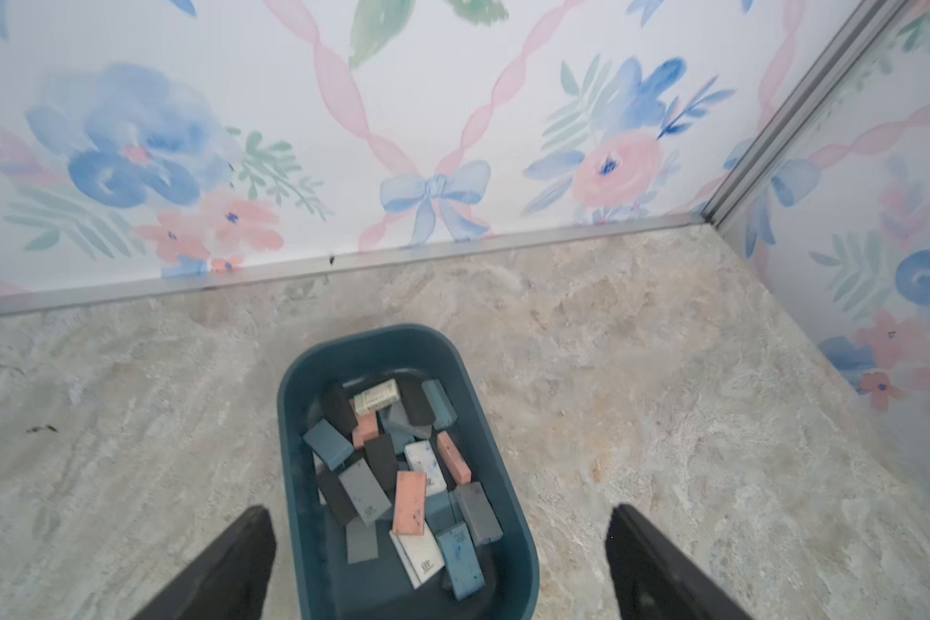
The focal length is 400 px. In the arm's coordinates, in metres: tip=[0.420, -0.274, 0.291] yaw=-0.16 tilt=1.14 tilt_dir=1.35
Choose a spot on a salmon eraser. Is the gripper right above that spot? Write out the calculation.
Salmon eraser: pixel (409, 502)
Spot straight below the gripper: (400, 596)
Offset right in the picture: about 0.003 m
Offset up in the picture: about 0.058 m
Picture right, in the arm's axes = (cos(yaw), sin(yaw)) = (cos(-0.16), sin(-0.16)) = (0.987, -0.159)
Picture up, in the arm's axes = (-sin(yaw), cos(yaw)) = (0.159, 0.987)
Move = offset right * picture right + offset up * picture up = 0.003 * (0.987, -0.159) + 0.058 * (0.159, 0.987) = (0.012, 0.057) m
Target = tip + move = (0.420, -0.274) + (0.012, 0.057) = (0.432, -0.217) m
Length of the move = sqrt(0.012^2 + 0.057^2) = 0.058 m
Lined up (within 0.02 m)? 0.058 >= 0.02, so no
